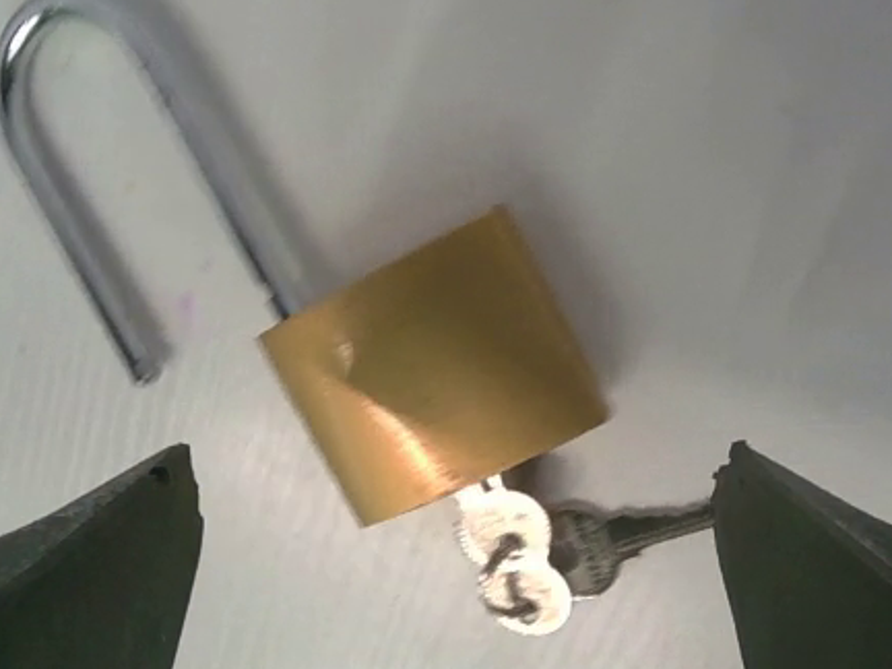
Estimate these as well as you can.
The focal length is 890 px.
Operator: How far is the small key at x=597, y=539 laterally from where the fingertips are (inches)?
Robot: Right 1.1 inches
Operator: How far forward, along the gripper's axis, is the padlock at x=432, y=368 from the tips of the jaws (inches)?
Robot: Around 0.8 inches
Operator: How far in the gripper's pointing direction does the small key at x=597, y=539 lie beyond the fingertips (inches)?
Robot: Around 0.3 inches
